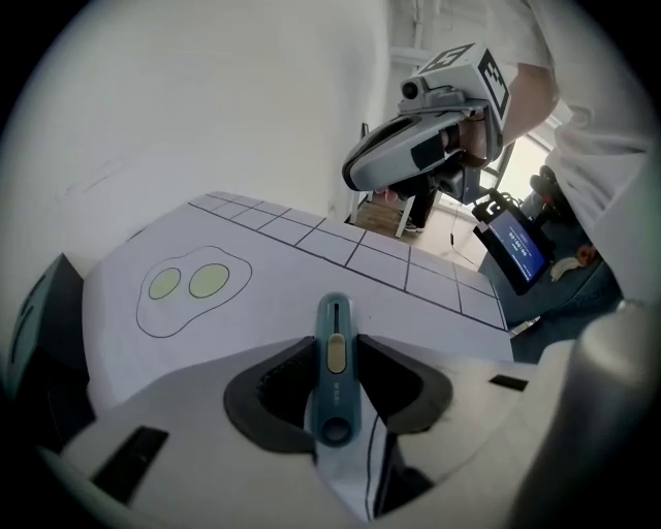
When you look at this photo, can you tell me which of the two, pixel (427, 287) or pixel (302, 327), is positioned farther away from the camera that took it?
pixel (427, 287)
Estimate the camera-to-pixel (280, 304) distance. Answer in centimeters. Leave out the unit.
12.9
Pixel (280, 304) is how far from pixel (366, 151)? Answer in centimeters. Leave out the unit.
14.1
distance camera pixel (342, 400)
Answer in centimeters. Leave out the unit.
7.3
